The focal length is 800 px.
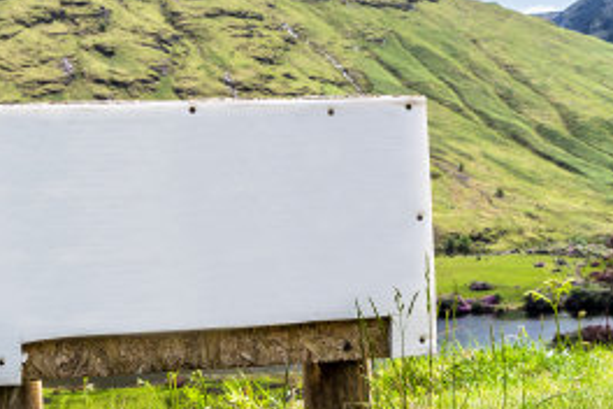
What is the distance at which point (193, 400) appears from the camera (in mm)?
7600

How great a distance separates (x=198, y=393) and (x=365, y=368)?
3204 millimetres

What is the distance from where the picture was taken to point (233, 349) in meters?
4.30

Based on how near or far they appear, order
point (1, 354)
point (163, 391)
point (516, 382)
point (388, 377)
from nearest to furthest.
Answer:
1. point (1, 354)
2. point (388, 377)
3. point (163, 391)
4. point (516, 382)

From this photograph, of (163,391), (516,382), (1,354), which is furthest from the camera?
(516,382)

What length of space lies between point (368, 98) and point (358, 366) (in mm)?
1497

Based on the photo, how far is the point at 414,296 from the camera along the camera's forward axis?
4438 millimetres

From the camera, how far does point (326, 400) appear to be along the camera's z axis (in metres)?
4.72

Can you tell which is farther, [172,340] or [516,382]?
[516,382]

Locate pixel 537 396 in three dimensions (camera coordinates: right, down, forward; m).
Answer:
(1.99, 1.69, 7.80)

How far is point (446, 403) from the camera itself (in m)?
6.63

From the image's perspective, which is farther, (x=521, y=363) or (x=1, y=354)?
(x=521, y=363)

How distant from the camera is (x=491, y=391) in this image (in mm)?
8046

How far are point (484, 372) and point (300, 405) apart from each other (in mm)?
3506

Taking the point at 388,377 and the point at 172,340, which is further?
the point at 388,377

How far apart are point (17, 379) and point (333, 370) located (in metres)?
1.76

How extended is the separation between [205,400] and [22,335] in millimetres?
3927

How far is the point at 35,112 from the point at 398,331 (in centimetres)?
225

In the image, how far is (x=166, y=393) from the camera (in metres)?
7.01

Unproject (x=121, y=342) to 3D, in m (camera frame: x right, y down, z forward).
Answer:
(-0.97, 0.72, 4.12)

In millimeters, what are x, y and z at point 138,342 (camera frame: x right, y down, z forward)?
(-887, 724, 4147)

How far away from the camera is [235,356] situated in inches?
170

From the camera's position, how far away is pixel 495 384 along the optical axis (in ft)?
28.1
